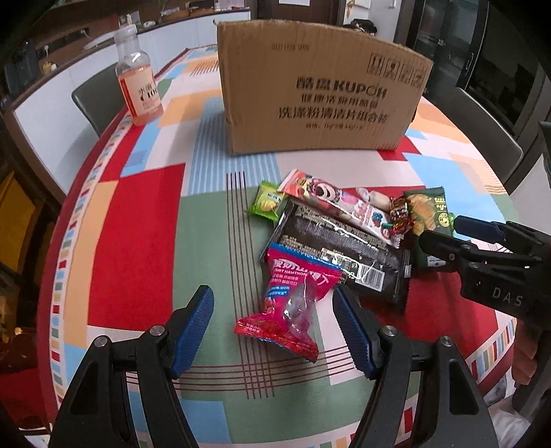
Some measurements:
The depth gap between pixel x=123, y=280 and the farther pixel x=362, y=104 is 3 cm.
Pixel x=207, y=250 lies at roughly 17 cm from the camera.
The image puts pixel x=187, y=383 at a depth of 12 cm.
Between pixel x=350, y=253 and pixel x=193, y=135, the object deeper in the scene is pixel x=193, y=135.
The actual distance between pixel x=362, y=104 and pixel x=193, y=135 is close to 22 cm.
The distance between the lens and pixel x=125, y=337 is 13 cm.
